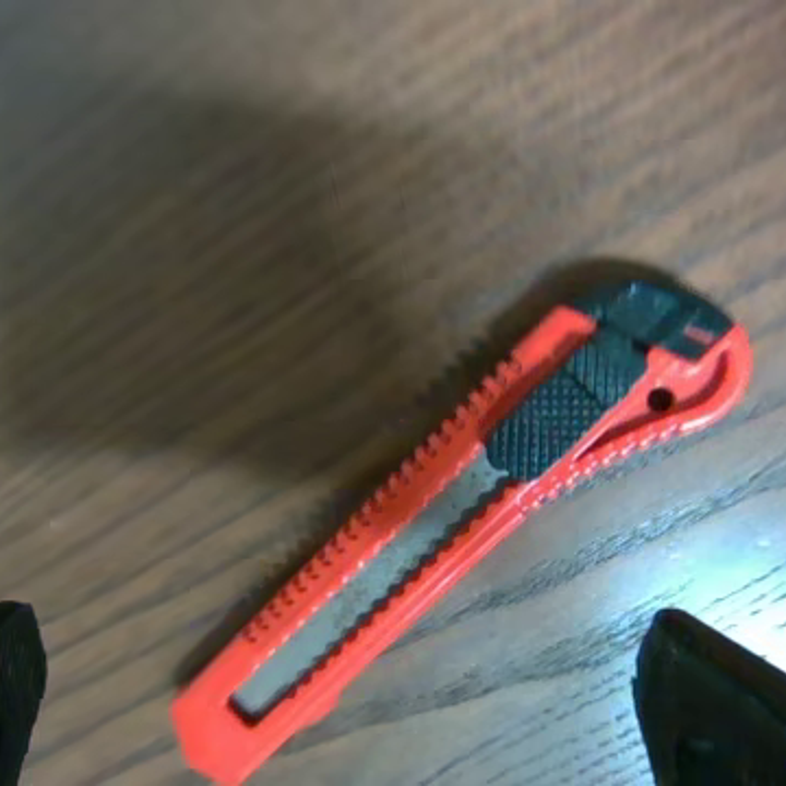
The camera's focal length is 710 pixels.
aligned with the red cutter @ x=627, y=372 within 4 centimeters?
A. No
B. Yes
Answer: A. No
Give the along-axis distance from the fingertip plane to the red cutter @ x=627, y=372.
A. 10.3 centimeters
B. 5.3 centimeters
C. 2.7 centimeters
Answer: B. 5.3 centimeters
